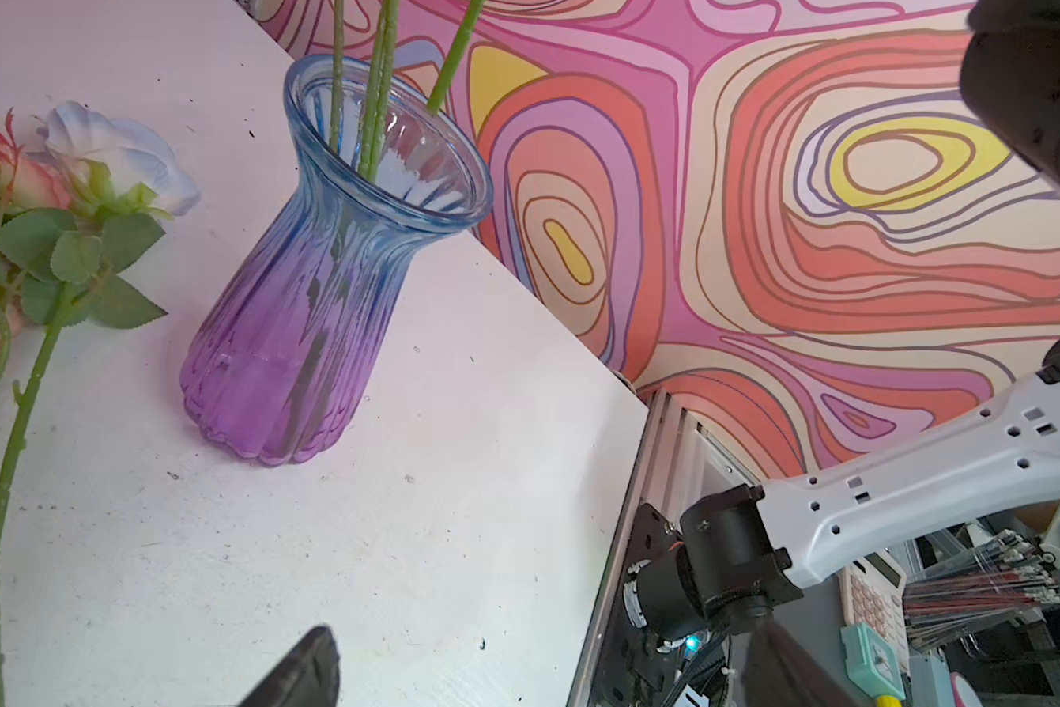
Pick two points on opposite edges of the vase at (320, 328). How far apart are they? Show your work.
Actual size ≈ 22.4 cm
Endpoints: (272, 464), (408, 85)
Size in the image = √((408 − 272)² + (464 − 85)²) = 403 px
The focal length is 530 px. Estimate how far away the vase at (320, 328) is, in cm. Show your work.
Depth = focal length × actual size ÷ size in the image = 530 × 22.4 ÷ 403 = 29.5 cm
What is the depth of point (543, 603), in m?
0.420
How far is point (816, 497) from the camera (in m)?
0.371
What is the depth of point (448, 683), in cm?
34.2
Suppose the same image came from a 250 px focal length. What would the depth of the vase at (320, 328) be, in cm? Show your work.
Depth = focal length × actual size ÷ size in the image = 250 × 22.4 ÷ 403 = 13.9 cm
